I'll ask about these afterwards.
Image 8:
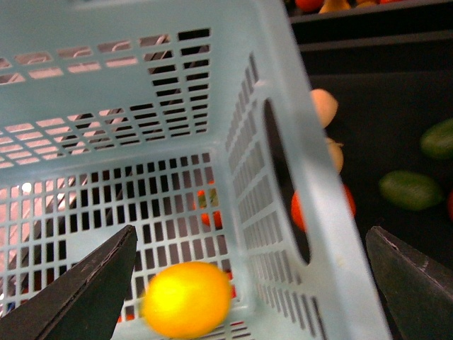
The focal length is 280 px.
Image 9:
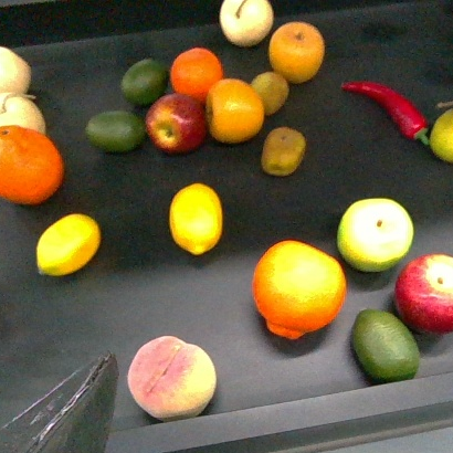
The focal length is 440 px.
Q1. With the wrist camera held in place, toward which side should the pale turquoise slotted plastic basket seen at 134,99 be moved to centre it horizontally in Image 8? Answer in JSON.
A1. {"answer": "right"}

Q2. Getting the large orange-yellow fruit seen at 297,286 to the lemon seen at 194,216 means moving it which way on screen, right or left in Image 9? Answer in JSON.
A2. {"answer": "left"}

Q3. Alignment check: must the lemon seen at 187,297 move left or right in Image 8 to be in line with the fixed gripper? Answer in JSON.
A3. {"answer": "right"}

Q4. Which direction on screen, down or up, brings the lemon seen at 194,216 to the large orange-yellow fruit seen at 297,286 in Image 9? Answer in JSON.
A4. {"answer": "down"}

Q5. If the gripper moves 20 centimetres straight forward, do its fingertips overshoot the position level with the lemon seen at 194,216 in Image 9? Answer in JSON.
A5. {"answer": false}

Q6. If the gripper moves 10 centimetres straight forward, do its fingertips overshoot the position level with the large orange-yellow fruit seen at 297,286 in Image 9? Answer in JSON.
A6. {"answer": false}

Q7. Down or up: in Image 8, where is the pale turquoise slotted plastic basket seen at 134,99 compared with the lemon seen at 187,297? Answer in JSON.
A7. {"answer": "up"}

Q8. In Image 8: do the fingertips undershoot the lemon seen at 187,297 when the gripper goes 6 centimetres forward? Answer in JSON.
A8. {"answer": true}

